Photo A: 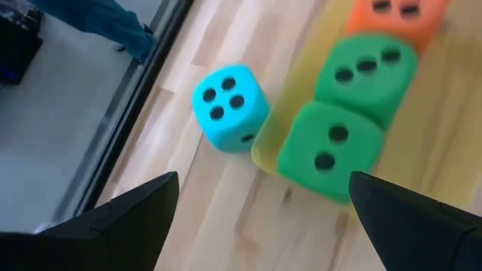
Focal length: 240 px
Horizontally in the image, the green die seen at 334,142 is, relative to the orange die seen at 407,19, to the left.
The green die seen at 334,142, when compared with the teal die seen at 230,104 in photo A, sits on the right.
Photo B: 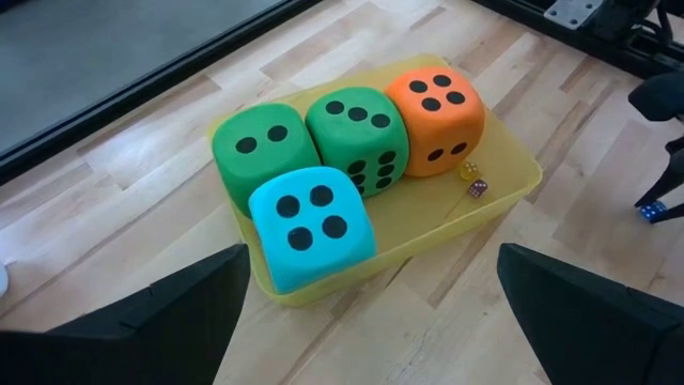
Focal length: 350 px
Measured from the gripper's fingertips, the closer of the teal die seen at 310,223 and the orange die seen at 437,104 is the teal die.
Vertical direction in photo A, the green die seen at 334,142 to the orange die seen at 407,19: up.
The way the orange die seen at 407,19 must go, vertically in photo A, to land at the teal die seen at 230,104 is down.
